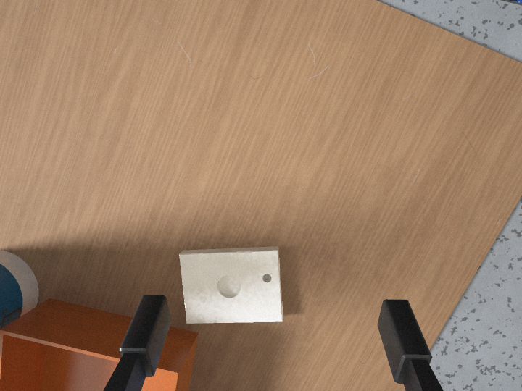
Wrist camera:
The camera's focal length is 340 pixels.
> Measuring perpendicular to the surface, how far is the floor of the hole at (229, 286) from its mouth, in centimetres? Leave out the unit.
0.4
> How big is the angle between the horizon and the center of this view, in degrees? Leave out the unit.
80
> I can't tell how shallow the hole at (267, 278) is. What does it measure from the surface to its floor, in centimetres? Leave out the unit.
0.5
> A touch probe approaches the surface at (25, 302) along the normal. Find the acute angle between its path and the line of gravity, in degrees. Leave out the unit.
89
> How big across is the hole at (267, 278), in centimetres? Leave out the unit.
0.6
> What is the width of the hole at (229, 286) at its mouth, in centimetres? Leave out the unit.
1.6
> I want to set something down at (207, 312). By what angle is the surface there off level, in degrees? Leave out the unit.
0
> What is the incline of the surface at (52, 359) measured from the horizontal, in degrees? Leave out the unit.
0
